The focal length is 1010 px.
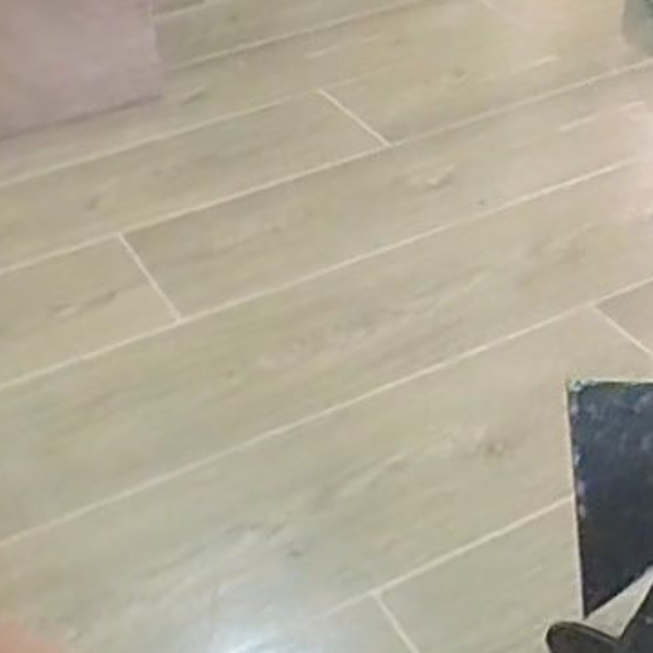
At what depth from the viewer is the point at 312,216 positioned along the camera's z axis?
1.296m

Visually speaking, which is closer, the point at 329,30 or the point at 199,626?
the point at 199,626

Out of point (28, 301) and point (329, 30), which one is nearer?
point (28, 301)

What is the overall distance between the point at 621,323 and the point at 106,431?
55.1cm

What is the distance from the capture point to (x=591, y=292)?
1.147 metres

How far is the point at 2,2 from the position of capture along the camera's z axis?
1373mm

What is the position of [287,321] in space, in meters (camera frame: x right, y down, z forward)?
(-0.044, -0.005, 1.112)

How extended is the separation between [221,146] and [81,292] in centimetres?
36.0

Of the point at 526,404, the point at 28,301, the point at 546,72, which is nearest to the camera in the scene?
the point at 526,404

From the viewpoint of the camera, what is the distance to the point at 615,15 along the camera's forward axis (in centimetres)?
165.7

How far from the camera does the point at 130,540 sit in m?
0.889

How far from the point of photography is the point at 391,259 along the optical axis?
3.871 feet

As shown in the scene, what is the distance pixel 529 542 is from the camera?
86.1 cm

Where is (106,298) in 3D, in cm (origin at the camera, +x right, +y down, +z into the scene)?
(-25.5, -3.3, 116.2)

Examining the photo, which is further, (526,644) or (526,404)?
(526,404)

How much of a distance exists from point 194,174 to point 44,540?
0.632 metres

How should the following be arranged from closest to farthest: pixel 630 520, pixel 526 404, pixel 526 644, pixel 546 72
pixel 630 520 → pixel 526 644 → pixel 526 404 → pixel 546 72

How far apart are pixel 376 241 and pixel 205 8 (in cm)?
70.4

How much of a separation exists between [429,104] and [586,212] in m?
0.374

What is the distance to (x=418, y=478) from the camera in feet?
3.113

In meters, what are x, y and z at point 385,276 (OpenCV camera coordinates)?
(0.067, -0.057, 1.159)

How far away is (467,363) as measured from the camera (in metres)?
1.047

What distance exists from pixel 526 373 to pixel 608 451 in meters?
0.509
